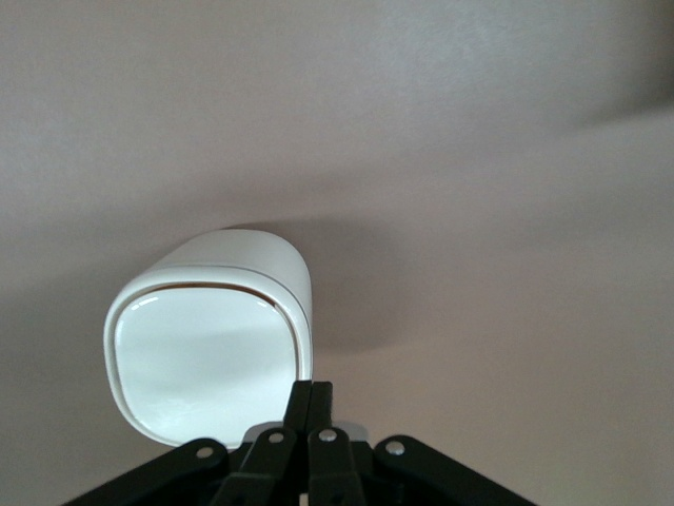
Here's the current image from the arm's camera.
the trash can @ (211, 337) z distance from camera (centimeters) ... 24.7
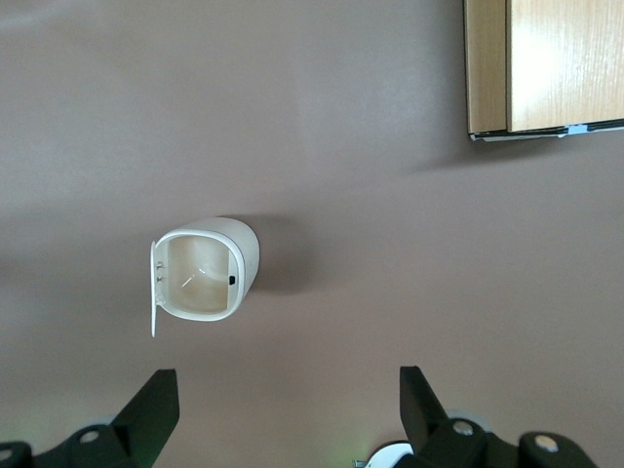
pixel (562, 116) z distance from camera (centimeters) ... 41.3
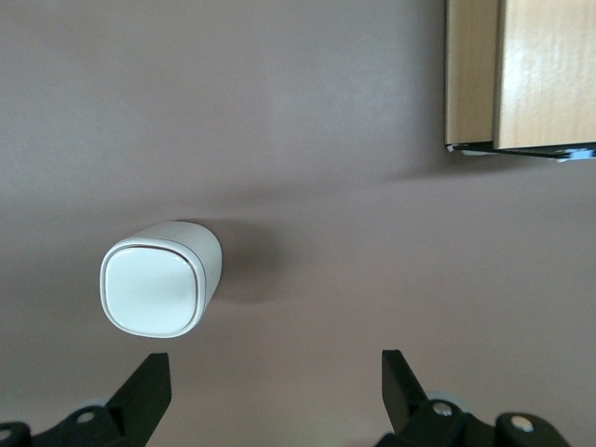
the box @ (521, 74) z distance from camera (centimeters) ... 36.1
